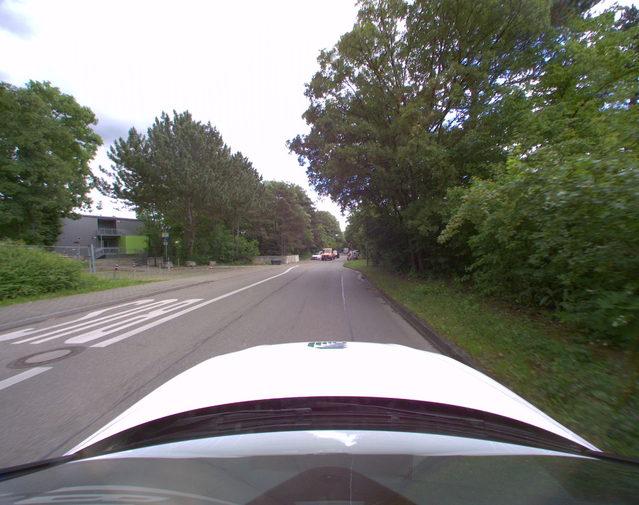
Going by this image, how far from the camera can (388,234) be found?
12.0 metres

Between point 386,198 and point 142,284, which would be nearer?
point 142,284

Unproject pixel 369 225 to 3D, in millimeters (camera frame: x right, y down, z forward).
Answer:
(2796, -1561, 14825)

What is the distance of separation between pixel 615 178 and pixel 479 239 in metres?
2.51

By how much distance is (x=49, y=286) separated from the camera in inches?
339

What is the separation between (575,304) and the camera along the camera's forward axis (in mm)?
2905

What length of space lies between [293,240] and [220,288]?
2492cm

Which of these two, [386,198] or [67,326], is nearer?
[67,326]

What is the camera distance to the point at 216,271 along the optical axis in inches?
804

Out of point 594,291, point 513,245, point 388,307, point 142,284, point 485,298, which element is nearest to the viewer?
point 594,291

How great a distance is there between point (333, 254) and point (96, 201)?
1444 inches

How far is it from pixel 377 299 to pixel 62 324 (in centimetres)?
791

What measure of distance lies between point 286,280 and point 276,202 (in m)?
21.5

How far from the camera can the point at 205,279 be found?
14.0 meters

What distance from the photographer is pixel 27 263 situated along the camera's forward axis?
8334 millimetres

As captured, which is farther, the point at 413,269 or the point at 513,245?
the point at 413,269

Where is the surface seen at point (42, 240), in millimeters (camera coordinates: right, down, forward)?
(-24109, -915, 20460)

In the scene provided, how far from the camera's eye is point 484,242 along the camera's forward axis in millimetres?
5132

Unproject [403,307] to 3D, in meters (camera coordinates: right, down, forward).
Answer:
(1.91, 1.34, 5.72)

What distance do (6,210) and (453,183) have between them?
29880mm

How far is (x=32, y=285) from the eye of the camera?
8.17 meters

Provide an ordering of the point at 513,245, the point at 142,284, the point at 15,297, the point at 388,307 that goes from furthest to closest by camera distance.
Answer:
the point at 142,284
the point at 15,297
the point at 388,307
the point at 513,245

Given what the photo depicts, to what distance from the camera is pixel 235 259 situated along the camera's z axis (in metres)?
27.5
